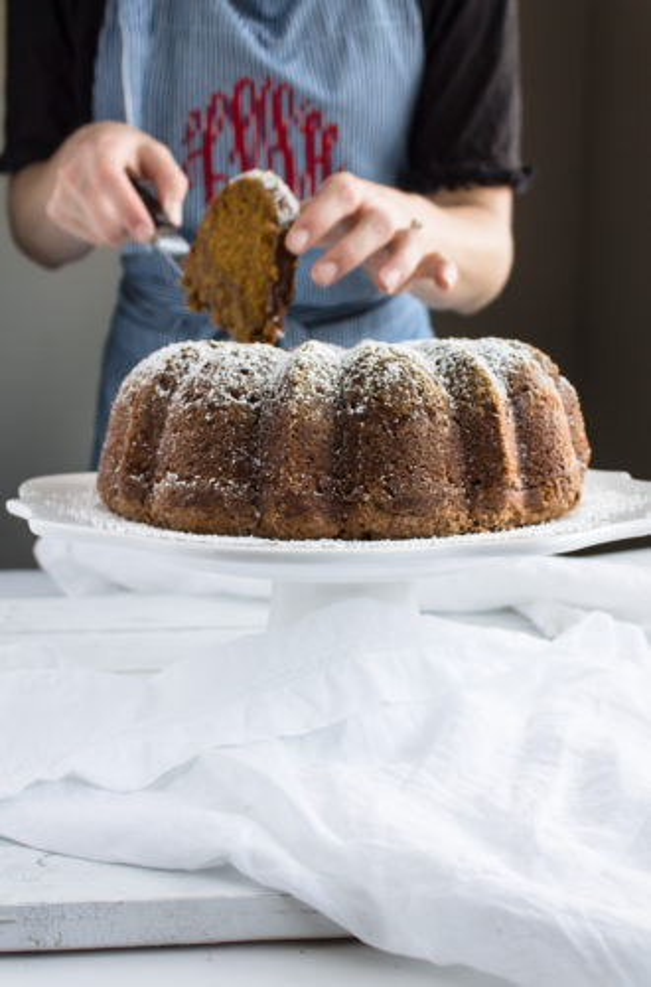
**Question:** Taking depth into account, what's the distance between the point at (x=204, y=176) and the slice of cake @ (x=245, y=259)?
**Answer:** 305 mm

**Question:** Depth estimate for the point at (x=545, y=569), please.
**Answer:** 1044 mm

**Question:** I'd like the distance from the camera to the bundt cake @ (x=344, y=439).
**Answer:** 884 mm

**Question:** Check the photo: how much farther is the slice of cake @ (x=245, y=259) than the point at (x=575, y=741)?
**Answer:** 244 mm

